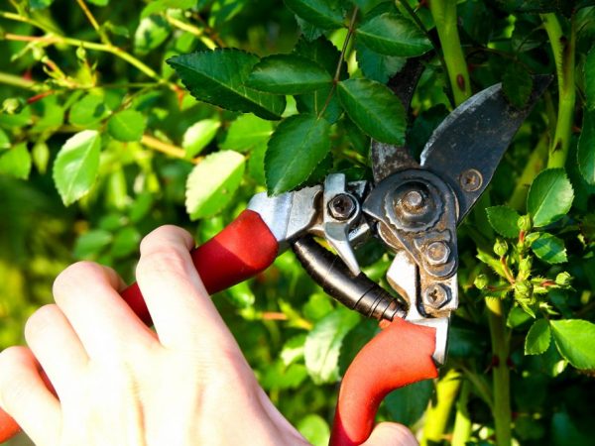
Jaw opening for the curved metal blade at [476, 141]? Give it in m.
0.024
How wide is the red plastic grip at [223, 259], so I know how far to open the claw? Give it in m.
0.019
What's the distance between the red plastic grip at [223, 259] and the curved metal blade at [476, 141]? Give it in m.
0.102
